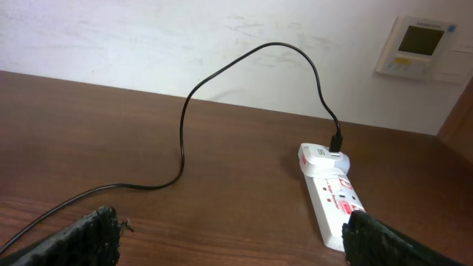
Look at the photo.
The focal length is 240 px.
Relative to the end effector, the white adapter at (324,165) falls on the right.
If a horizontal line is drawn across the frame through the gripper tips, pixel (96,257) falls below it.
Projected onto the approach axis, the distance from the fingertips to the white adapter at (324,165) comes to 9.2 inches.
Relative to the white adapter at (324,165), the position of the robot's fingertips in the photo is lower.
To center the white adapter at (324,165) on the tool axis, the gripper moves 5.2 inches right and 4.8 inches down.
